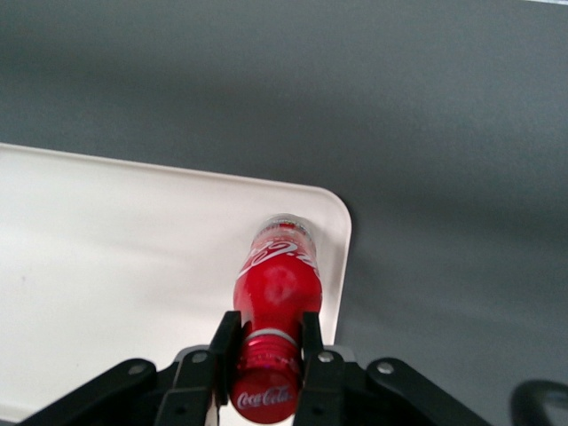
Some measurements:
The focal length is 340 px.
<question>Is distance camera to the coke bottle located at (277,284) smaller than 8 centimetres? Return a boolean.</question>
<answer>false</answer>
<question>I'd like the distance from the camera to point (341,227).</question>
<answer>That's 0.309 metres.</answer>
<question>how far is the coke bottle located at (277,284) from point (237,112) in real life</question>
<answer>That's roughly 0.205 metres.</answer>
